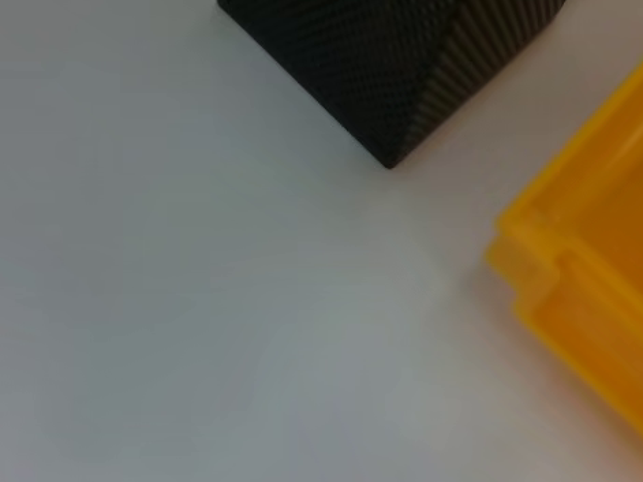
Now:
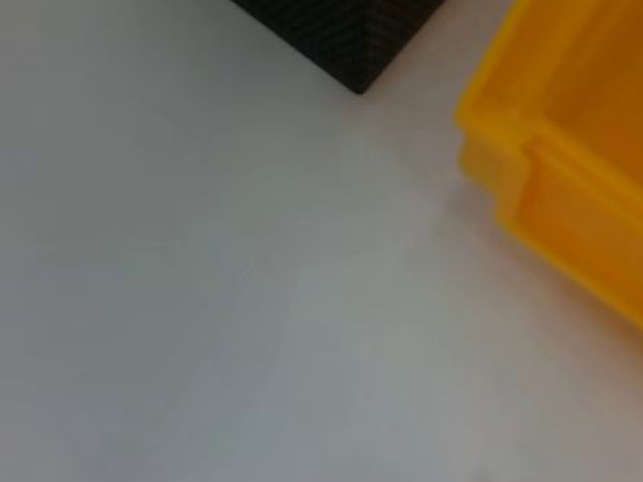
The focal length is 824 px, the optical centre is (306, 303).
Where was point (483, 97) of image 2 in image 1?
[527, 210]
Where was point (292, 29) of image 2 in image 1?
[338, 100]
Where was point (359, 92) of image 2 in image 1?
[391, 166]
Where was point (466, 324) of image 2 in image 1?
[467, 397]
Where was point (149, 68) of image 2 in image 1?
[195, 116]
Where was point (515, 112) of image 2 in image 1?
[553, 227]
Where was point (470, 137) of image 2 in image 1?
[507, 240]
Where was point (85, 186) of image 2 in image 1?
[121, 220]
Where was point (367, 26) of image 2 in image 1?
[415, 115]
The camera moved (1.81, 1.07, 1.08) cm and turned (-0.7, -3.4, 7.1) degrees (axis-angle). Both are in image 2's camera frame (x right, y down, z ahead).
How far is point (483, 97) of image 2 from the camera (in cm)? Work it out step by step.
Same point in image 1: (527, 210)
Lens distortion: small
With the camera's turn undone = (527, 210) rotated by (0.7, 3.4, -7.1) degrees = (566, 168)
Parallax in x = 566 - 483 = 83 px
Pixels from centre = 566 - 306 = 260 px
Depth = (focal length × move right - pixels from centre × move ahead) / parallax = (824 × 1.81 - 260 × 1.08) / 83 = (1491.44 - 280.8) / 83 = 1210.64 / 83 = 14.6 cm
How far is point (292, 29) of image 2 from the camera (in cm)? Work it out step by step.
Same point in image 1: (338, 100)
Lens distortion: small
With the camera's turn undone = (338, 100) rotated by (0.7, 3.4, -7.1) degrees = (361, 83)
Parallax in x = 361 - 292 = 69 px
Pixels from centre = 361 - 306 = 55 px
Depth = (focal length × move right - pixels from centre × move ahead) / parallax = (824 × 1.81 - 55 × 1.08) / 69 = (1491.44 - 59.4) / 69 = 1432.04 / 69 = 20.8 cm
